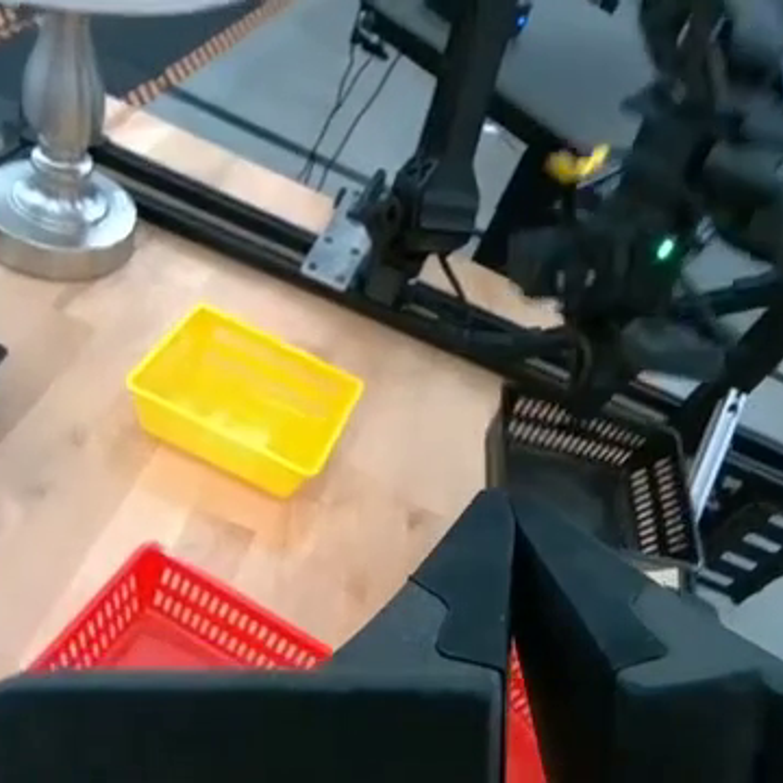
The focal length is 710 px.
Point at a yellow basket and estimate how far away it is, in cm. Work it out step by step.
Position in the image: (242, 399)
Opposite edges: (207, 459), (269, 335)
Apparent size = √((269 − 207)² + (459 − 335)²) = 139 px
Actual size ≈ 11.4 cm
Distance = focal length × actual size / apparent size = 710 × 11.4 / 139 = 58.2 cm
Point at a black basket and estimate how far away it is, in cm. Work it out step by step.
Position in the image: (599, 464)
Opposite edges: (487, 432), (689, 508)
Apparent size = √((689 − 487)² + (508 − 432)²) = 216 px
Actual size ≈ 21.8 cm
Distance = focal length × actual size / apparent size = 710 × 21.8 / 216 = 71.7 cm
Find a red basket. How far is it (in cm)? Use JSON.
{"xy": [168, 618], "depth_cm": 45.5}
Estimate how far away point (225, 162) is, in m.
0.79
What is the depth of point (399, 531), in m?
0.57
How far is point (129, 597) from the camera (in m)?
0.43
